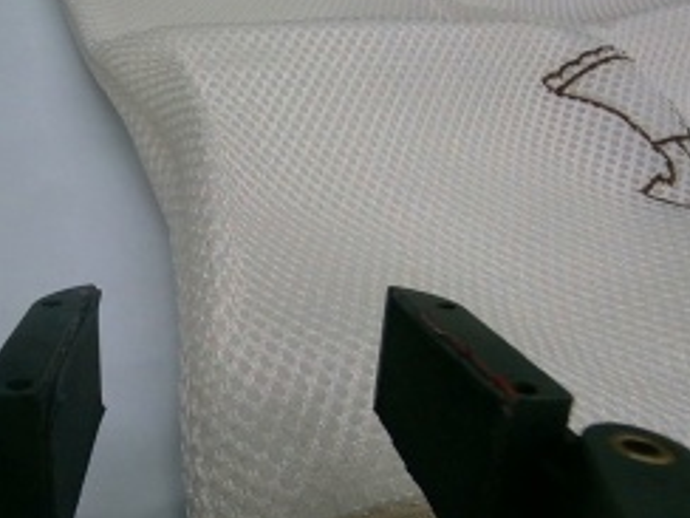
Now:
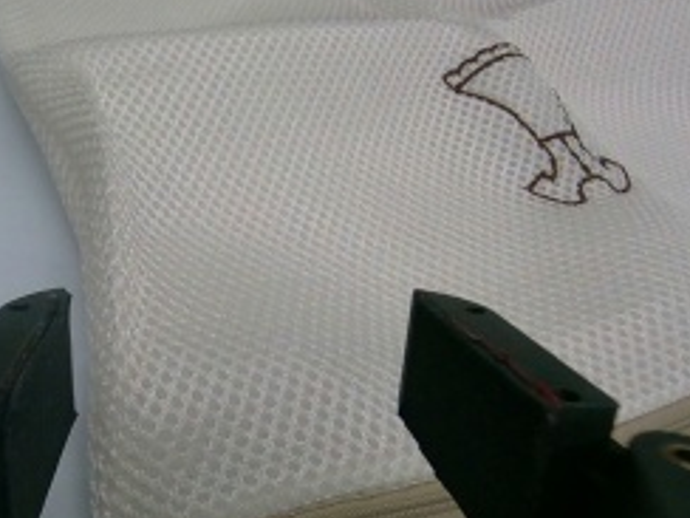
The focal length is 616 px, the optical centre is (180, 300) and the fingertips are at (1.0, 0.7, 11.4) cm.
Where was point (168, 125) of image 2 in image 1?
[262, 110]
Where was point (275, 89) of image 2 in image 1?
[370, 81]
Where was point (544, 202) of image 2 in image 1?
[662, 205]
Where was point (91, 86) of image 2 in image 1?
[185, 67]
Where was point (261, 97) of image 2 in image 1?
[356, 89]
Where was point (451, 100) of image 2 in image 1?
[552, 102]
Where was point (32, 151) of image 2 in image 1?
[119, 137]
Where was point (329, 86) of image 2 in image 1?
[424, 82]
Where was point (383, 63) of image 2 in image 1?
[479, 63]
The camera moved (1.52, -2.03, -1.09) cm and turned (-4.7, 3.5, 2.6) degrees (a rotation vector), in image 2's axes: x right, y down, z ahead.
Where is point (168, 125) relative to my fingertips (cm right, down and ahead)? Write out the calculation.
In image 1: (262, 110)
Lens distortion: small
With the camera's turn undone = (262, 110) rotated by (4.7, -3.5, -2.6) degrees = (216, 52)
Parallax in y = 52 − 125 = -73 px
Pixels from centre = 52 − 300 = -248 px
Depth = (focal length × move down − pixels from centre × move ahead) / parallax = (616 × (-2.03) − (-248) × (-1.09)) / (-73) = (-1250.48 − 270.32) / (-73) = -1520.8 / (-73) = 20.8 cm
Right of the camera = (x − centre x) × depth / focal length = (168 − 180) × 20.8 / 616 = -0.4 cm
Down from the camera = (y − centre y) × depth / focal length = (125 − 300) × 20.8 / 616 = -5.9 cm
From the fingertips = (right, down, depth) − fingertips = (-0.4, -5.9, 20.8) − (1.0, 0.7, 11.4) = (-1.4, -6.6, 9.4) cm
Is that point where the fingertips would close? no
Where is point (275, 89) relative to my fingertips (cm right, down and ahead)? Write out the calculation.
In image 1: (370, 81)
Lens distortion: small
With the camera's turn undone = (370, 81) rotated by (4.7, -3.5, -2.6) degrees = (324, 19)
Parallax in y = 19 − 89 = -70 px
Pixels from centre = 19 − 300 = -281 px
Depth = (focal length × move down − pixels from centre × move ahead) / parallax = (616 × (-2.03) − (-281) × (-1.09)) / (-70) = (-1250.48 − 306.29) / (-70) = -1556.77 / (-70) = 22.2 cm
Right of the camera = (x − centre x) × depth / focal length = (275 − 180) × 22.2 / 616 = 3.4 cm
Down from the camera = (y − centre y) × depth / focal length = (89 − 300) × 22.2 / 616 = -7.6 cm
From the fingertips = (right, down, depth) − fingertips = (3.4, -7.6, 22.2) − (1.0, 0.7, 11.4) = (2.4, -8.3, 10.8) cm
Is that point where the fingertips would close? no
